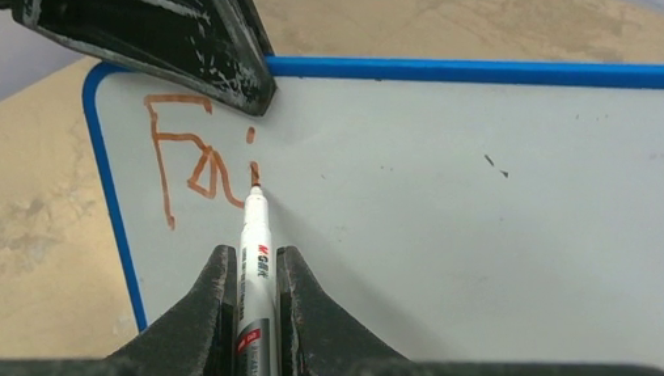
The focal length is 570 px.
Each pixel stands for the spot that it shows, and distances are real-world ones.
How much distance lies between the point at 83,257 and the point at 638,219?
0.37 metres

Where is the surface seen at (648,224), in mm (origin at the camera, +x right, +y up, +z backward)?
(99, -12, -190)

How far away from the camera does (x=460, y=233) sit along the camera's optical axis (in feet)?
0.68

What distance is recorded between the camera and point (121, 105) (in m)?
0.21

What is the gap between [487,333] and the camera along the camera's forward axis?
227 millimetres

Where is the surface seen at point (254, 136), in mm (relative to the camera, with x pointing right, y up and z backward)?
(-29, 18, -206)

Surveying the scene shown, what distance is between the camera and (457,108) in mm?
185

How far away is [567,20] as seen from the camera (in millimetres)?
549

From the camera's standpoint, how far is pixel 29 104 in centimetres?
55.6

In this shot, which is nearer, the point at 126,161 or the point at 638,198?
the point at 638,198

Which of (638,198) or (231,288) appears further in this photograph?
(638,198)

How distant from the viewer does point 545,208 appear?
19.6 cm

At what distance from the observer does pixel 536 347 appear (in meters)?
0.23

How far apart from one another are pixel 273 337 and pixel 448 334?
133mm

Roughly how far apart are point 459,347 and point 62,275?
0.31 meters

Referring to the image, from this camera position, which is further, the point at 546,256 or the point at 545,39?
the point at 545,39

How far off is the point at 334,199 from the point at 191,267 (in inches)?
2.95

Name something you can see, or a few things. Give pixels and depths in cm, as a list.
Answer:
- white marker (256,256): 14.4 cm
